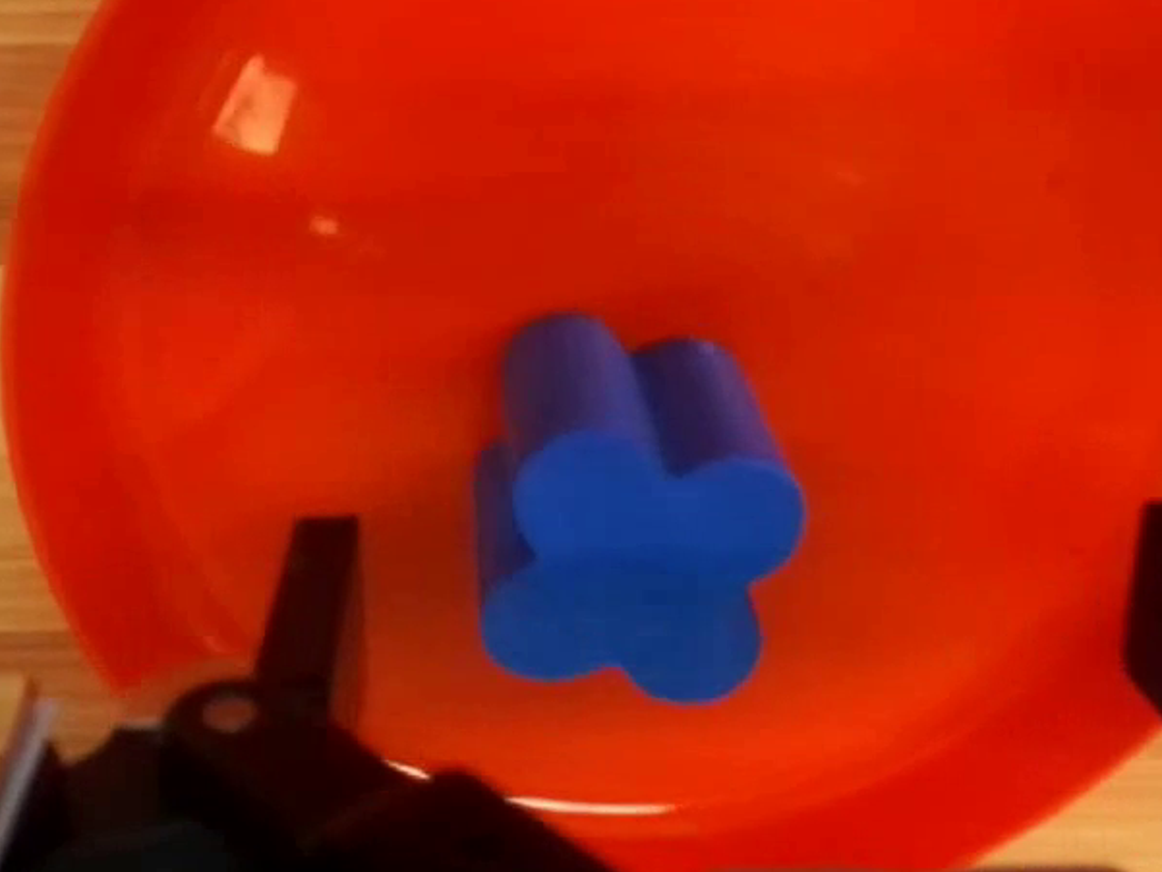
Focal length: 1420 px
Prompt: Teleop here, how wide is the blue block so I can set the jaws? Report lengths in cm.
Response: 4.9

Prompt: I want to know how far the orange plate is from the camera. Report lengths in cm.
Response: 21.0

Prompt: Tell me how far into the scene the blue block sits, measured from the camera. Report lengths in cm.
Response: 19.5

